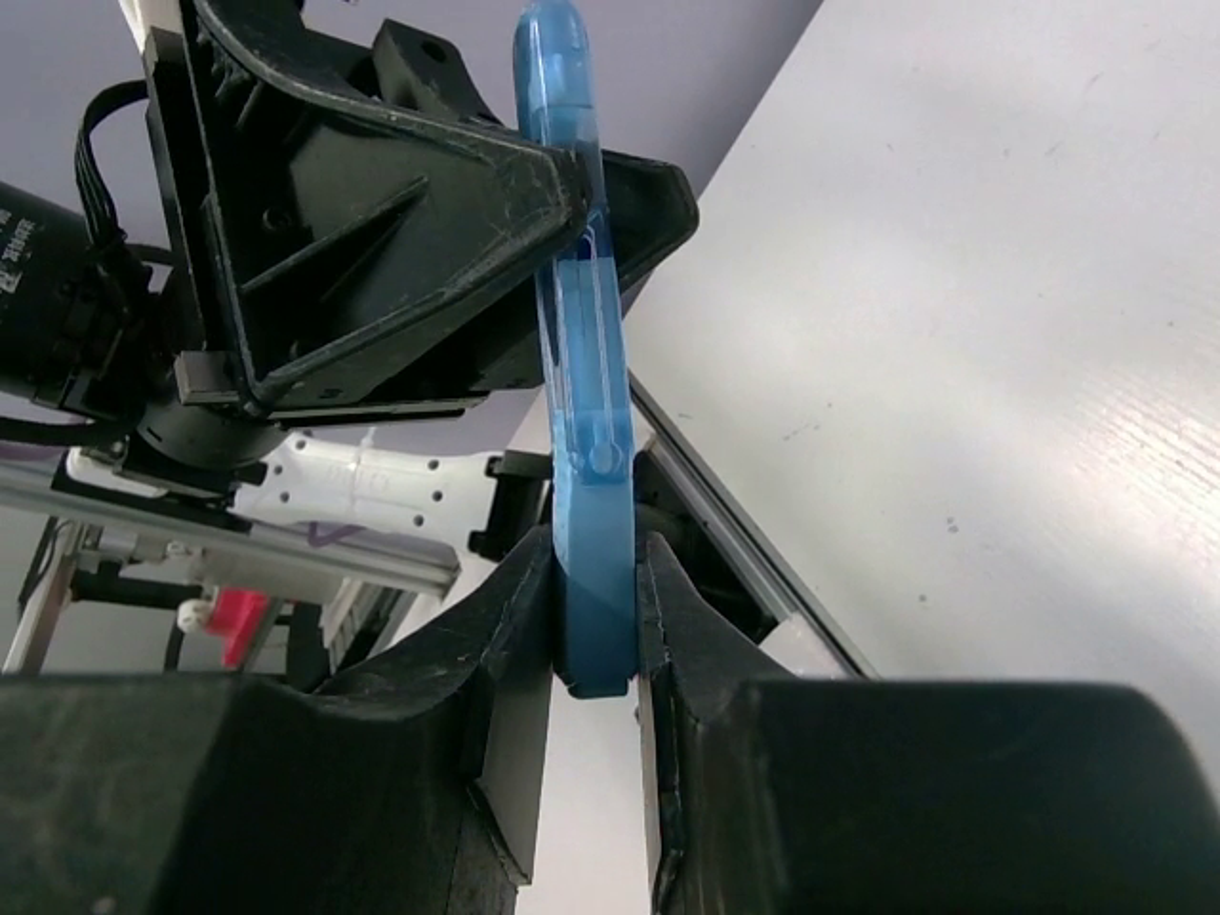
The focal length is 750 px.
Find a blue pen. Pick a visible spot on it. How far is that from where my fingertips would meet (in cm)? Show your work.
Where the fingertips would meet: pixel (597, 548), depth ≈ 14.9 cm
Blue pen: pixel (553, 67), depth ≈ 12.4 cm
Forward = object depth − fingertip depth = 12.4 − 14.9 = -2.5 cm
Right of the fingertips ≈ -0.6 cm
Down from the fingertips ≈ -8.3 cm
Distance = √(forward² + right² + down²) = √((-2.5)² + (-0.6)² + (-8.3)²) = 8.7 cm
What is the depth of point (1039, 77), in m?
0.422
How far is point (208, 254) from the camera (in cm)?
16.3
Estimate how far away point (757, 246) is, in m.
0.577
